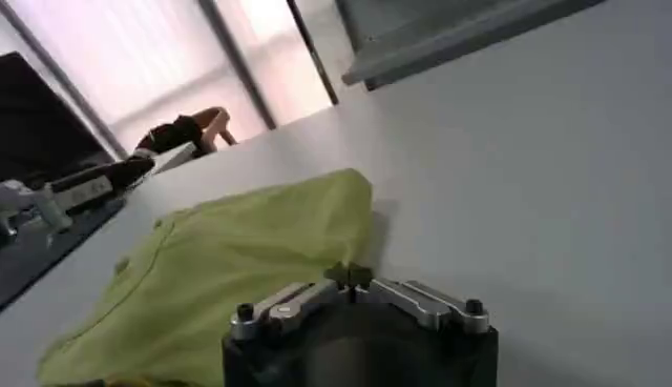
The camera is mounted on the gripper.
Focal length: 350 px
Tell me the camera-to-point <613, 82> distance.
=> Maybe 28 centimetres.
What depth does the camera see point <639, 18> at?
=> Roughly 36 centimetres.
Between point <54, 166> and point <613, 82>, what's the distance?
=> ~129 centimetres
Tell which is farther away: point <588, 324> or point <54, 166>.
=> I'd go with point <54, 166>.
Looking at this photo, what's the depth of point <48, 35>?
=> It's about 203 centimetres away.
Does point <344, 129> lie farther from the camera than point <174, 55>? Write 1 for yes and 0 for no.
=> 0
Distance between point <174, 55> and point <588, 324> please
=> It comes to 220 centimetres.
